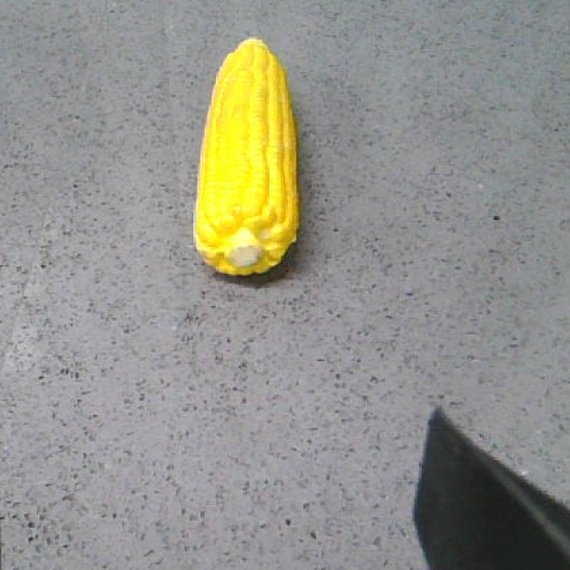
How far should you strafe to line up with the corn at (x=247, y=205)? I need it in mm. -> 22 mm right
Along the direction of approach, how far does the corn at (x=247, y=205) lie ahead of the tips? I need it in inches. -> 8.1 in
